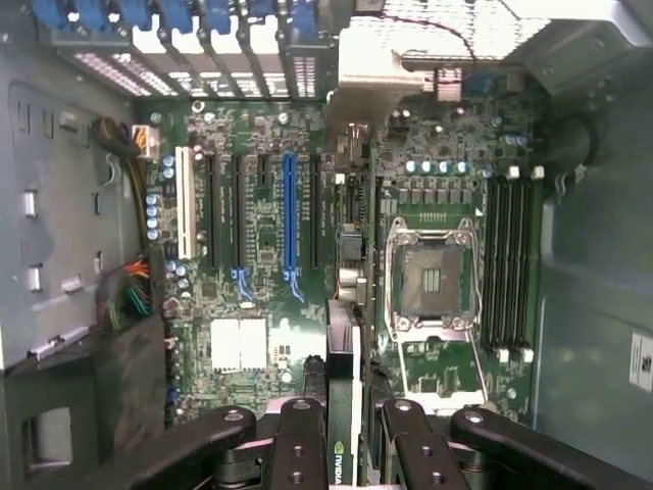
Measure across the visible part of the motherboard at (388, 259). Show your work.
True span ≈ 30.3 cm
Edge pixels: (167, 267), (537, 254)
Apparent span = √((537 - 167)² + (267 - 254)²) = 370 px
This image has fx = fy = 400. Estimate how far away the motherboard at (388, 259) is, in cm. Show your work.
Distance = focal length × true span / apparent span = 400 × 30.3 / 370 = 32.8 cm
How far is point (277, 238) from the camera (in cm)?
32.6
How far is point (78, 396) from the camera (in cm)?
21.0
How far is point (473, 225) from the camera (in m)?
0.329
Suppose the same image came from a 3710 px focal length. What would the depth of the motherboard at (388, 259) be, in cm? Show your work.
Distance = focal length × true span / apparent span = 3710 × 30.3 / 370 = 303.8 cm
